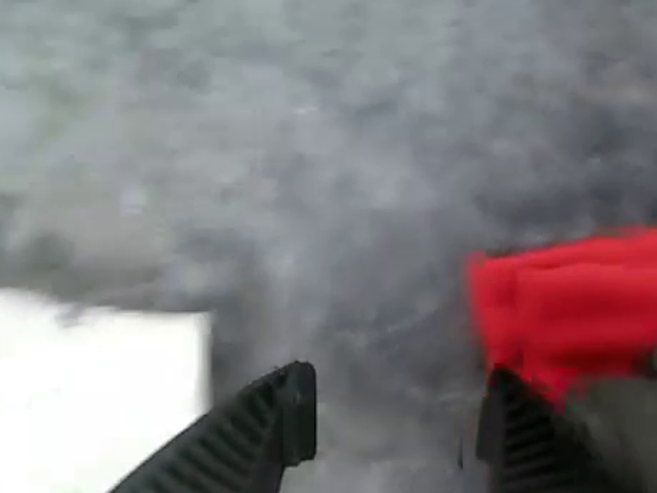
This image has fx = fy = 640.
Could you estimate how far the spot at pixel (356, 470) is from the camera? Answer in m.
roughly 0.143 metres
Which one is closer up, the spot at pixel (200, 293) or the red cloth located at (606, 292)?
the red cloth located at (606, 292)
In terms of distance to the camera, which is greater: the spot at pixel (586, 155) or the spot at pixel (180, 465)?
the spot at pixel (586, 155)
Would the spot at pixel (317, 15) be more than 0.06 metres from the camera in this shot?
yes
